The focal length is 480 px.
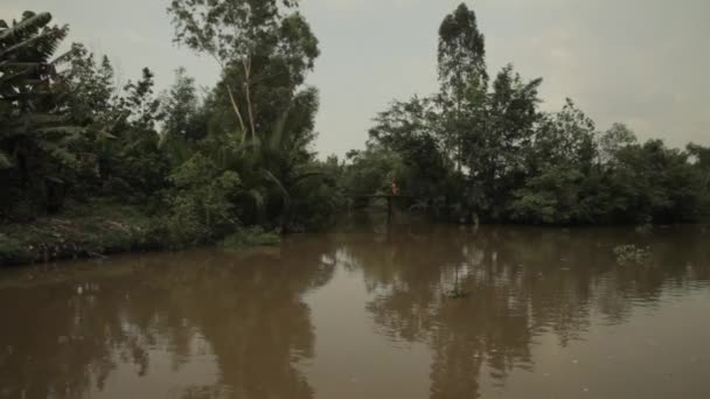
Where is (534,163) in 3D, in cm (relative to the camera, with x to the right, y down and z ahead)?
(805, -160, 2148)

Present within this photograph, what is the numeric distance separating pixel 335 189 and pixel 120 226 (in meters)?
10.5

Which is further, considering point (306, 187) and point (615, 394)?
point (306, 187)

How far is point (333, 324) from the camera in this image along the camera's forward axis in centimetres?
648

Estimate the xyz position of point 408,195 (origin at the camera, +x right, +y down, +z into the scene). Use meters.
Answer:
(2.68, -0.21, 24.16)

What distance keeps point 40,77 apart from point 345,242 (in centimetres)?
966

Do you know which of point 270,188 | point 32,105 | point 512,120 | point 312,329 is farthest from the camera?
point 512,120

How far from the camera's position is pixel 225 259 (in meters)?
11.5

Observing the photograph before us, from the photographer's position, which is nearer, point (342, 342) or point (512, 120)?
point (342, 342)

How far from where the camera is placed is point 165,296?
25.9ft

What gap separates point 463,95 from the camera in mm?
22375

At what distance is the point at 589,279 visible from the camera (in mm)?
9648

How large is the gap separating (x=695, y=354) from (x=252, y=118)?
55.1 feet

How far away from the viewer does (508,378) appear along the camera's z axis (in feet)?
15.3

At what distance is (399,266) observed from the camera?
11336 mm

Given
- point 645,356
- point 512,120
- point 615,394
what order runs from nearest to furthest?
point 615,394
point 645,356
point 512,120

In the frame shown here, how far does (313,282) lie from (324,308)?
2009 mm

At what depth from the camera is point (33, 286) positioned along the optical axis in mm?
8375

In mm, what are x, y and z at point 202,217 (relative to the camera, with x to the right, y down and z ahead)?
(-4243, 504, 13312)

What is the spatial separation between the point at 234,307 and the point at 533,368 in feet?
14.3

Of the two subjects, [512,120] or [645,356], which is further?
[512,120]

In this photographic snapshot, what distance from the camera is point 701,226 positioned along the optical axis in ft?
76.7

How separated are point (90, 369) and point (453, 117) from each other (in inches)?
766
